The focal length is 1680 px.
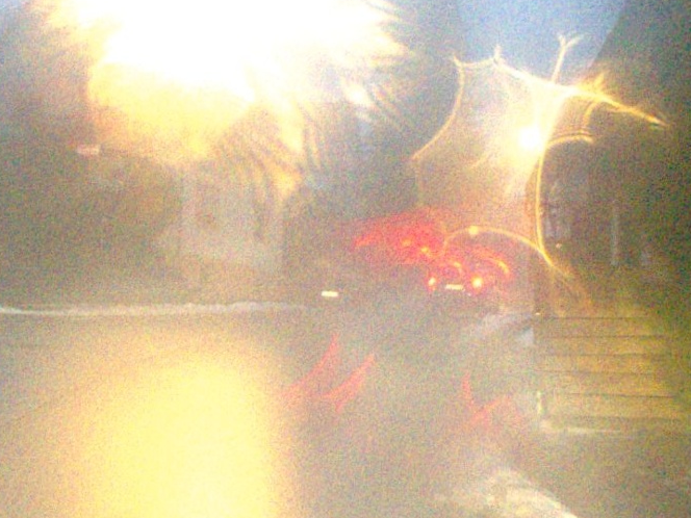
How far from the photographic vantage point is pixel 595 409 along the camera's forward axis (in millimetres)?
15080

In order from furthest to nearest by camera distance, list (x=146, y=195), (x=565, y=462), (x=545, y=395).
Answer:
1. (x=146, y=195)
2. (x=545, y=395)
3. (x=565, y=462)

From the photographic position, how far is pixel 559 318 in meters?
16.4

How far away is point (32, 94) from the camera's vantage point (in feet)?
170

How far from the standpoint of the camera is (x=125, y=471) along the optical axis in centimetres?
1152

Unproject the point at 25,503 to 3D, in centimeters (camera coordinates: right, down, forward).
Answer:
(-190, 139, 988)

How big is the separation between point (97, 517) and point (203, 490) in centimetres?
123

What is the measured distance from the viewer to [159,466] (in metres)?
11.8

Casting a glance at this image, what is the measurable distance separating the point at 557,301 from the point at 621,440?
2579 mm

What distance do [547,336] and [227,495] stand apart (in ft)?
18.8

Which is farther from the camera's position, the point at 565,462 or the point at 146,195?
the point at 146,195

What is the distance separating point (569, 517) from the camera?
9.37 metres

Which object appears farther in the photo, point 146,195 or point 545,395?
point 146,195

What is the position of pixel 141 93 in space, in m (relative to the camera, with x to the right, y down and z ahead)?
(-6.22, -4.82, 50.85)

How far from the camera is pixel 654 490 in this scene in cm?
1115

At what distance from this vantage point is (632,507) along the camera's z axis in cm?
1008

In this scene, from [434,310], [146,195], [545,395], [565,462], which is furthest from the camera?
[434,310]

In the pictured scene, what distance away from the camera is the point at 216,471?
463 inches

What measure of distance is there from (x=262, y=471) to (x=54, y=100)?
135 ft

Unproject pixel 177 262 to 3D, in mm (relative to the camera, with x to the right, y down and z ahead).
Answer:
(-5037, 97, 50230)

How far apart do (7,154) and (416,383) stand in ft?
62.7

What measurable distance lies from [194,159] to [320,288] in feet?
19.2

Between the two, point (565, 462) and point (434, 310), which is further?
point (434, 310)
